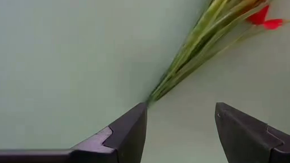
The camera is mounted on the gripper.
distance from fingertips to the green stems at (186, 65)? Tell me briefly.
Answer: Measured from the fingertips, the green stems at (186, 65) is 6.8 cm away.
